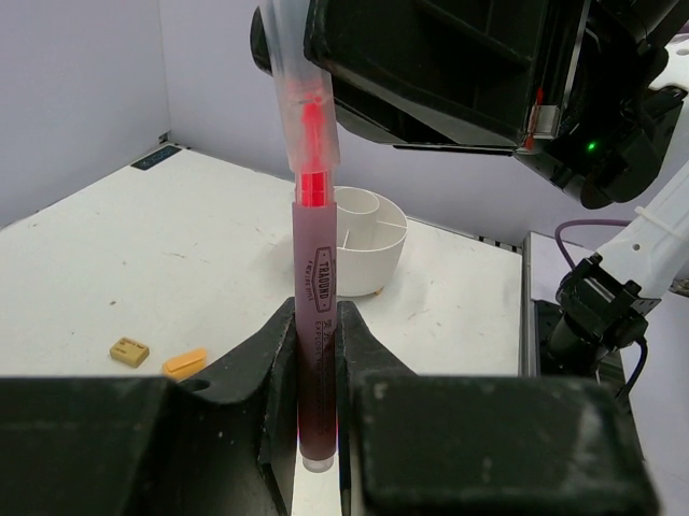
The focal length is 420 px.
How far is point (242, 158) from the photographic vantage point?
0.863 meters

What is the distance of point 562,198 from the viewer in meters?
0.706

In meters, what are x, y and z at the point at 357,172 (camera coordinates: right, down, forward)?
(0.041, -0.169, 0.798)

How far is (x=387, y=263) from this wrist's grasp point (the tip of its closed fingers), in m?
0.389

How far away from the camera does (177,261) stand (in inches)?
22.68

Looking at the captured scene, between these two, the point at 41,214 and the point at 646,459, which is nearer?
the point at 646,459

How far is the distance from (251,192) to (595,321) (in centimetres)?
54.8

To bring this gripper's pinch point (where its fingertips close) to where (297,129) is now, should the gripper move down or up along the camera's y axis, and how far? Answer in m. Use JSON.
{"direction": "up", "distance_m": 0.046}

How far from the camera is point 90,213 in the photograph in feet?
2.064

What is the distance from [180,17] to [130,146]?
249 mm

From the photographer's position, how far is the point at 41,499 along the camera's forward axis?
0.096 feet

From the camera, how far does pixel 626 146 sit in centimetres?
22.5

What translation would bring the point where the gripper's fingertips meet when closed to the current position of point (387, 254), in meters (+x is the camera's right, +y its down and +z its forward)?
(0.067, -0.026, 0.369)

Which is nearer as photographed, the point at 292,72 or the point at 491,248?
the point at 292,72

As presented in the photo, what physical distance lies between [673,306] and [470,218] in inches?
13.52

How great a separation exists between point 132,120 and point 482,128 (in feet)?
2.671

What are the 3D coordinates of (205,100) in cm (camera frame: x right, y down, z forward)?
(-25.6, -31.5, 82.1)

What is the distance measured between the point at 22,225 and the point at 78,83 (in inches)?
9.33

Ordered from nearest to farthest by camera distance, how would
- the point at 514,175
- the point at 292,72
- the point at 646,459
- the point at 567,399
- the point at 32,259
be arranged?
the point at 567,399 → the point at 292,72 → the point at 646,459 → the point at 32,259 → the point at 514,175

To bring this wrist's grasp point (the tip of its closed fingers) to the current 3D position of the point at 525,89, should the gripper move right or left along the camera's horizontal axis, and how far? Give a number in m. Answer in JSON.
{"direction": "right", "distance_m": 0.061}

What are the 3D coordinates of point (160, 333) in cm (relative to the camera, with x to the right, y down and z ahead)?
(-20.0, 8.2, 48.0)

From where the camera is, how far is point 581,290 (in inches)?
17.88

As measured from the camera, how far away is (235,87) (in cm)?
78.5

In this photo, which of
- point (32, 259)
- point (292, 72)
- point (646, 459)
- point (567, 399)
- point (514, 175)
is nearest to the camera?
point (567, 399)

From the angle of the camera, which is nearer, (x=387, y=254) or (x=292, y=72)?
(x=292, y=72)

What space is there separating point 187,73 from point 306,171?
82.8 centimetres

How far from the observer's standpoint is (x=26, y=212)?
0.633 m
